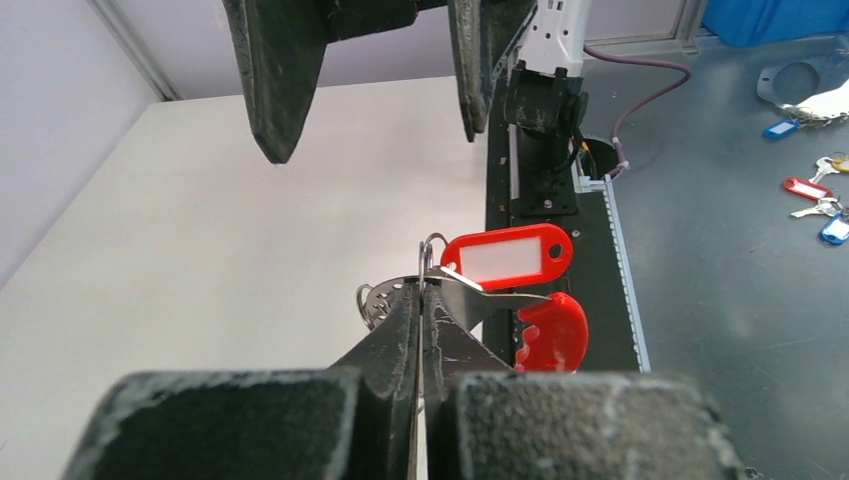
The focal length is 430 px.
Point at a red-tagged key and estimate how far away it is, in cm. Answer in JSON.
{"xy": [514, 257], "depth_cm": 15.2}
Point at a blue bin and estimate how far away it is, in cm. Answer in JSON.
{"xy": [750, 22], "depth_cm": 64.6}
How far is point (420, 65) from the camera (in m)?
0.82
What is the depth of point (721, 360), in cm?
40.5
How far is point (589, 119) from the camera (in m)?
0.64
